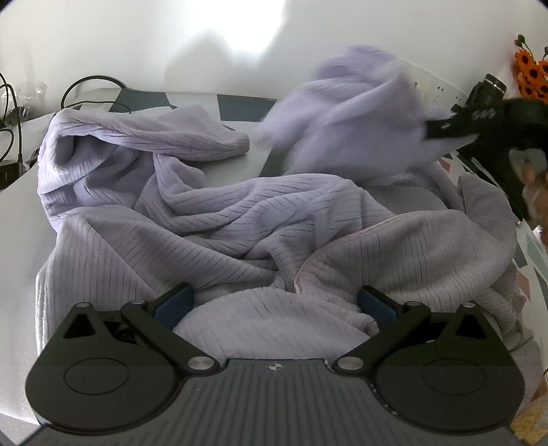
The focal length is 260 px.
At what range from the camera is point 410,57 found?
1.305ft

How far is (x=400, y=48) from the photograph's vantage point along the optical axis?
38.4 centimetres

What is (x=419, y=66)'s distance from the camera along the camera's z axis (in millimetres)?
413

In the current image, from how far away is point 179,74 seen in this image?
37.6cm

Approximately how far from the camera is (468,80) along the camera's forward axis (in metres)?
0.429

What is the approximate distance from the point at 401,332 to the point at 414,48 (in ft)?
1.864

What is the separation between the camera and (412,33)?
356 millimetres

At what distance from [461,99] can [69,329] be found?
0.777 metres

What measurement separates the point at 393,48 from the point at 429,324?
1.736 feet

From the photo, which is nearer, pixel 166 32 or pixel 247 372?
pixel 247 372

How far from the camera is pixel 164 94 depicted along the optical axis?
36.8 centimetres

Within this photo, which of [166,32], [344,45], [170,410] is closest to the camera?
[170,410]

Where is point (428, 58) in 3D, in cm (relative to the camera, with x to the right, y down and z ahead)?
(33.8, -36.3, 39.7)

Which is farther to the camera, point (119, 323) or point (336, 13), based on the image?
point (336, 13)

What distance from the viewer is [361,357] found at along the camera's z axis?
60 millimetres

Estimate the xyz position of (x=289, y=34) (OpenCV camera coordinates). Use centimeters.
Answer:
(2.7, -33.2, 36.3)

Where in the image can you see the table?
[20, 213]

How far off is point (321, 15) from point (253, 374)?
0.502 metres
